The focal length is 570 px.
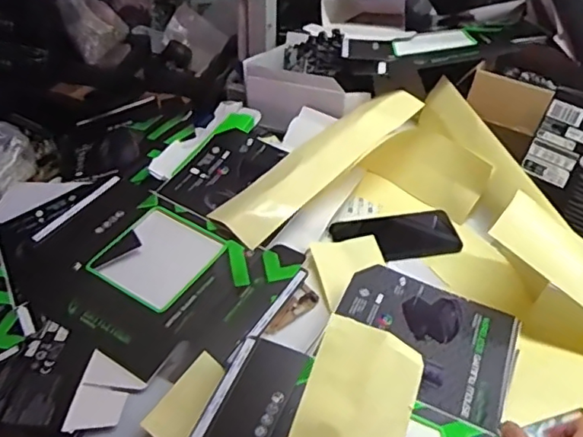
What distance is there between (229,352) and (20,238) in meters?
0.336

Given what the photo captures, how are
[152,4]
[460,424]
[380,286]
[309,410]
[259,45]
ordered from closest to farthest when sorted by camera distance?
[309,410], [460,424], [380,286], [259,45], [152,4]

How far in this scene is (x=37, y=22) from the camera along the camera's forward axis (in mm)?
1043

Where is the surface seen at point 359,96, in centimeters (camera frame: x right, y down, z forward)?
(10.4, -18.6, 87.1)

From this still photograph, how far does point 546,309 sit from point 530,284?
0.054m

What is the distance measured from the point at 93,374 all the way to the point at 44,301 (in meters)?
0.115

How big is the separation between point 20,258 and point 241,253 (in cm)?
27.5

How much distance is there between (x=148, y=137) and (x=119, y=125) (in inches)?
3.95

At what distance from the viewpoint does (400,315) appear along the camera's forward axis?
618 mm

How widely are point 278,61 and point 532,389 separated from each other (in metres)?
0.693

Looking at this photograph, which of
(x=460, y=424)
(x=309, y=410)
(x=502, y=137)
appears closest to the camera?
(x=309, y=410)

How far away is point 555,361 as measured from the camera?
63.3 cm

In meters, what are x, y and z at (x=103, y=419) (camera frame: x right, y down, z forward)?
(-0.184, 0.196, 0.560)

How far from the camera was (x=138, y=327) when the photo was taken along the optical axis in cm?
62.1

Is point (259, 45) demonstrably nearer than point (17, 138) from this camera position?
No

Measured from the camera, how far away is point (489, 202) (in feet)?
2.460

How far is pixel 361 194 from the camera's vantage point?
0.823 m

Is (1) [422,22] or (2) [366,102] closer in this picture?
(2) [366,102]

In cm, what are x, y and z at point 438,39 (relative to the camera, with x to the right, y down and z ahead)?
(24.8, -30.2, 97.1)

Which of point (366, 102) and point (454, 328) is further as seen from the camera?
point (366, 102)

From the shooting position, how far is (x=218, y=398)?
0.533 m

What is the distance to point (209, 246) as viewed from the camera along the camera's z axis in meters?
0.703

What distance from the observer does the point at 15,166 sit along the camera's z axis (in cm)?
90.9
